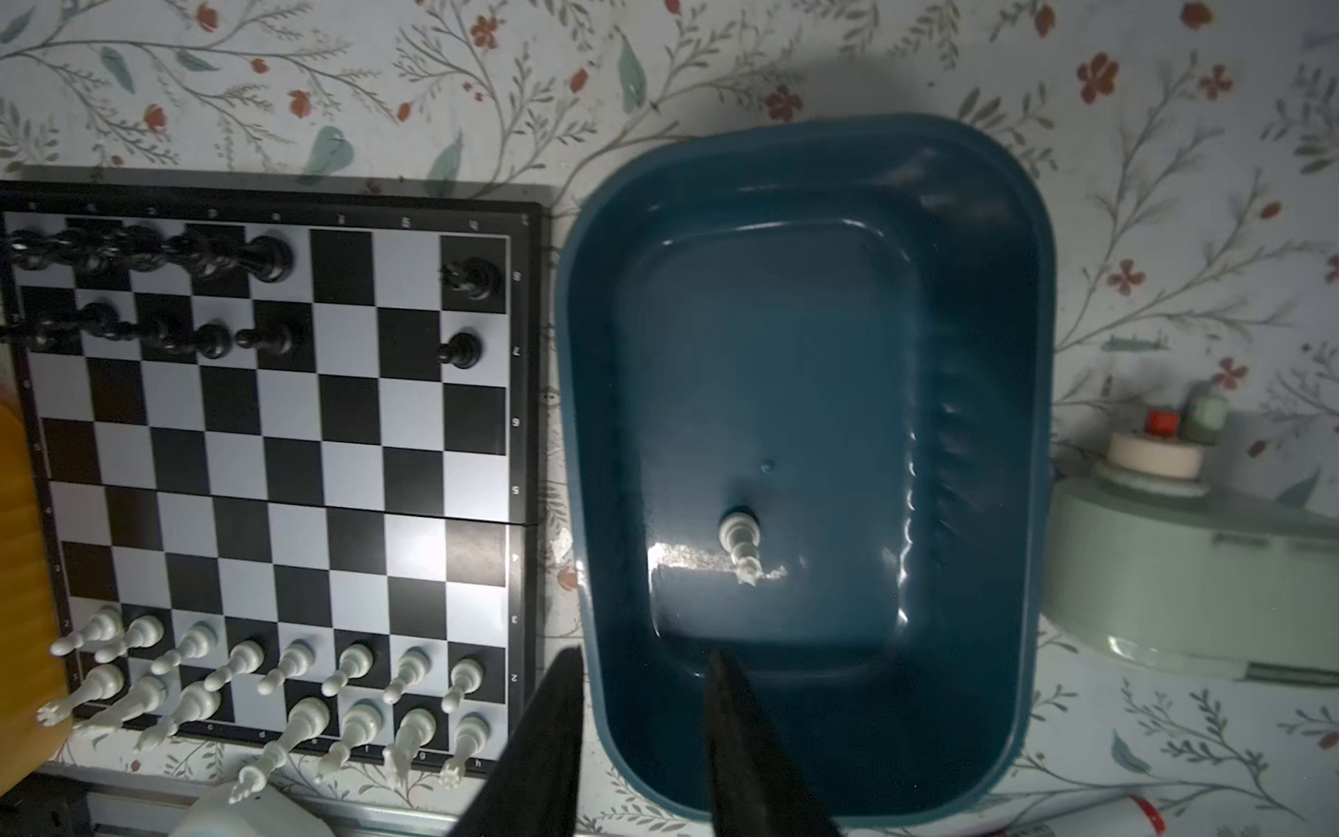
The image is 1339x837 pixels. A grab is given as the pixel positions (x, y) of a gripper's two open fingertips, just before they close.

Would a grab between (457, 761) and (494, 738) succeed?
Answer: Yes

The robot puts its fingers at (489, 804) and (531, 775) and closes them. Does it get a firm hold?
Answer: No

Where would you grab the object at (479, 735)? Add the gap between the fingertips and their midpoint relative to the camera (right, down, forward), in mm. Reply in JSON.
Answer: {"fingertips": [[439, 702], [501, 774]], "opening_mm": 49, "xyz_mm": [-92, 162, 245]}

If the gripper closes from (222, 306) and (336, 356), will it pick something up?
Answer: Yes

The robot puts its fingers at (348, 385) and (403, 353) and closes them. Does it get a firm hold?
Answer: No

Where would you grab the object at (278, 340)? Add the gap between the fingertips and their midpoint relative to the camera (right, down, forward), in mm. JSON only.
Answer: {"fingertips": [[252, 352], [304, 319]], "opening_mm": 32, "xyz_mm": [-173, -32, 220]}

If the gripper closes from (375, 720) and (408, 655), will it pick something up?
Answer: No

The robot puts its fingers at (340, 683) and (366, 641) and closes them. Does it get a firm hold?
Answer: Yes

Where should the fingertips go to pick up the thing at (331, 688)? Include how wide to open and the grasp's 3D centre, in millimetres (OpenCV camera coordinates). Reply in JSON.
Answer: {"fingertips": [[352, 697], [354, 630]], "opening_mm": 37, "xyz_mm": [-153, 125, 245]}

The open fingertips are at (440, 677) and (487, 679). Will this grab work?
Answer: Yes

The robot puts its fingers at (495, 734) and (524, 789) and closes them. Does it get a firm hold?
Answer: No

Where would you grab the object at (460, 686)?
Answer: [[463, 652], [464, 706]]

